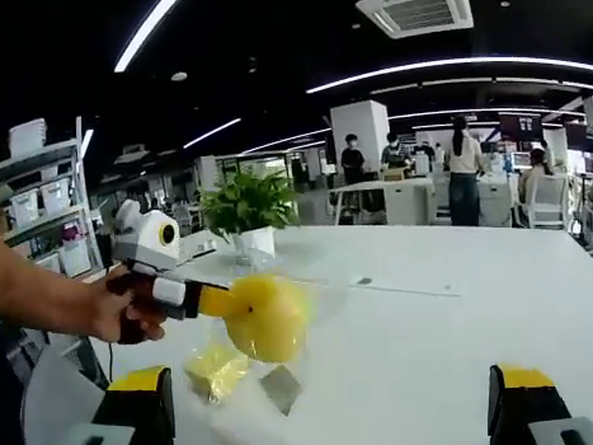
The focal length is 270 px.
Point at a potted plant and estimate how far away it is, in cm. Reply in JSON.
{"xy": [248, 206], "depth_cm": 83.1}
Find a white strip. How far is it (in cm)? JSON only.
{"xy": [462, 60], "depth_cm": 253.6}
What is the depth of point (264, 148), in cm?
549.0
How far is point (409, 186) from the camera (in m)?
3.038
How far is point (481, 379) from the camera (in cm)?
30.5
